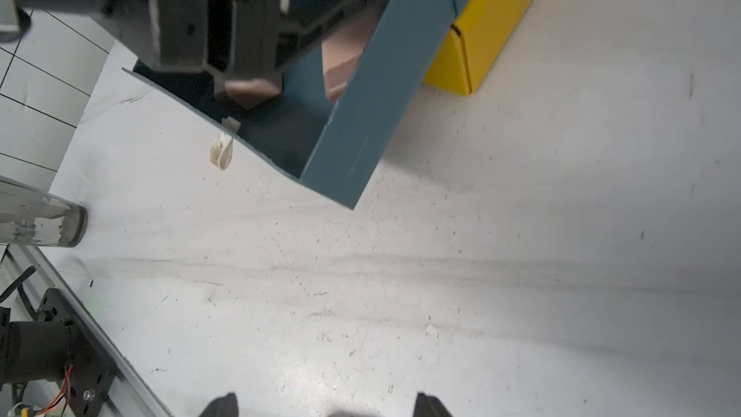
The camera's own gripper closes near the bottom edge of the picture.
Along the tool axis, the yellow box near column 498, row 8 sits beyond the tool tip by 19 cm.
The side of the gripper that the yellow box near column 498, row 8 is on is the right.
